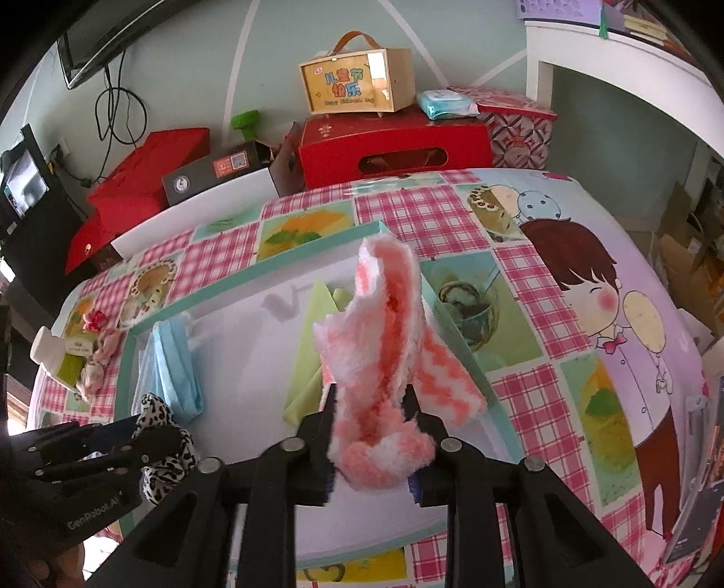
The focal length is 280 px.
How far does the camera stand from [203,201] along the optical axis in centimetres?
37.8

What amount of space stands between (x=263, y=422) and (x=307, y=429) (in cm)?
11.3

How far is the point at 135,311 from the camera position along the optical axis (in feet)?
0.932

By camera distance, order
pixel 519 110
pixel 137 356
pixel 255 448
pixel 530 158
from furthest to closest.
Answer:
1. pixel 530 158
2. pixel 519 110
3. pixel 137 356
4. pixel 255 448

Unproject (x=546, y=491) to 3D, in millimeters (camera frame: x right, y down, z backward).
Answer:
(47, 46, -51)

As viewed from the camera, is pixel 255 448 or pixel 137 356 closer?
pixel 255 448

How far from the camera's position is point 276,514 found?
4.8cm

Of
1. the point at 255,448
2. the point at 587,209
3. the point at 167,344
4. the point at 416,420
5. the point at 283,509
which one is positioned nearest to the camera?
the point at 283,509

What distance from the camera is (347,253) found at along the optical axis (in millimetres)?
254

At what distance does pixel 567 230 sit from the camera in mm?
238

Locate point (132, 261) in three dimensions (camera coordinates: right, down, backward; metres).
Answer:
(-0.414, -0.102, -0.354)

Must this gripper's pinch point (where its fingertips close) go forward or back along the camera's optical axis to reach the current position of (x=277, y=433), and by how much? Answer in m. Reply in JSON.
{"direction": "forward", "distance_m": 0.044}

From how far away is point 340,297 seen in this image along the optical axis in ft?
0.692

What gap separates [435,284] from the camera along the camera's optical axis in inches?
9.07

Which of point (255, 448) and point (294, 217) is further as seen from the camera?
point (294, 217)

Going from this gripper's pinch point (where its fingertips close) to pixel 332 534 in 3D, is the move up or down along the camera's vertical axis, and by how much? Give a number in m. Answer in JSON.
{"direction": "down", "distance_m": 0.094}

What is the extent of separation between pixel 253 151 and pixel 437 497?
0.474 meters

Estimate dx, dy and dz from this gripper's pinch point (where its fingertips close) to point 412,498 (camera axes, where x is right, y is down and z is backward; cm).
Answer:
(2.6, 7.0, -0.9)

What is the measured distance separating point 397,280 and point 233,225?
1.045ft

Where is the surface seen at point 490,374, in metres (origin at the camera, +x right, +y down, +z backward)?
(0.086, 0.038, -0.178)

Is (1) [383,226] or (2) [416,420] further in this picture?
(1) [383,226]

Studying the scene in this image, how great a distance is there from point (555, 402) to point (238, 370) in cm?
24.1

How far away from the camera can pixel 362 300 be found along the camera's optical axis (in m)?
0.100

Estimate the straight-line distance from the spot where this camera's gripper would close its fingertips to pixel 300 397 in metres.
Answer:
0.058

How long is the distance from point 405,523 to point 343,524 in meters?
0.037

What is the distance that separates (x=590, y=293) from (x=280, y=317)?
0.281 metres

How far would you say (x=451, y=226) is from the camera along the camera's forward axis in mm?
269
